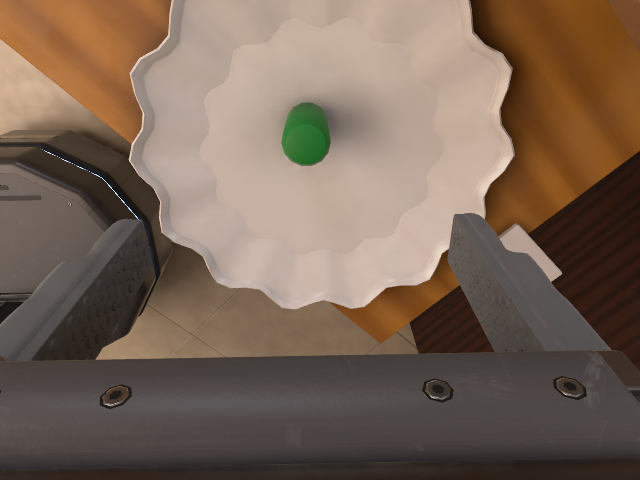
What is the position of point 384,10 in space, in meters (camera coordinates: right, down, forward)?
(0.042, -0.149, 0.289)

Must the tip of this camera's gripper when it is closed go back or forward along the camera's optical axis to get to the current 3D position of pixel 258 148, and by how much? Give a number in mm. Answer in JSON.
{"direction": "forward", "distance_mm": 174}

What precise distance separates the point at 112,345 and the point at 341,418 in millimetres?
1510

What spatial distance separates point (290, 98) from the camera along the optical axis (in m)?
0.321

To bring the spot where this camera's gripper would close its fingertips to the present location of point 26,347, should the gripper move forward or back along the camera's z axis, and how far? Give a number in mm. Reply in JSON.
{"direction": "back", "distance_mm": 65}

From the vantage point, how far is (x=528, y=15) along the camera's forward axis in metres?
0.301

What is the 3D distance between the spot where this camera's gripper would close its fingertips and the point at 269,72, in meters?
0.191

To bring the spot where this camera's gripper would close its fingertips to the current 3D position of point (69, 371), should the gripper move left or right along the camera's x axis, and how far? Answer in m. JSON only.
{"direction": "left", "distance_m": 0.034}

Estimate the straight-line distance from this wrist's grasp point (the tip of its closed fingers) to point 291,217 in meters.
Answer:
0.203

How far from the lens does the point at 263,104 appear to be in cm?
32.2

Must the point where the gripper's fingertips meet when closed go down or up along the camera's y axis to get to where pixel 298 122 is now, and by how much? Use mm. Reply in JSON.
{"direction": "up", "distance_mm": 73}

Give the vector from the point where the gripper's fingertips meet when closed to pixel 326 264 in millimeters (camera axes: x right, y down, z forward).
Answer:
(13, 21, 217)

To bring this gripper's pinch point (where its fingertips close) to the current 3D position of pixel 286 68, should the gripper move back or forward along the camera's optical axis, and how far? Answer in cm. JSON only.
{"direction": "forward", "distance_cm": 14.7}

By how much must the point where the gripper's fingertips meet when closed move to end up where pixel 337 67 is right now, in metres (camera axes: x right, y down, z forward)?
(0.020, -0.121, 0.147)

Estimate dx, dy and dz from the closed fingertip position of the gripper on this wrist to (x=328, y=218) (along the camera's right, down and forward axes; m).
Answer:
(0.015, -0.018, 0.202)

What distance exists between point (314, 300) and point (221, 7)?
233mm

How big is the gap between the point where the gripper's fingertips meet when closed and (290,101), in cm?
18.8

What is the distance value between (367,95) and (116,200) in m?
0.787

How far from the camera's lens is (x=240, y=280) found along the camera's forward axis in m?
0.378

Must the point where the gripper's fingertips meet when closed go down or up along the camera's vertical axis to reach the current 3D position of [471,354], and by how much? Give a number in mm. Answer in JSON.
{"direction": "down", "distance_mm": 20}
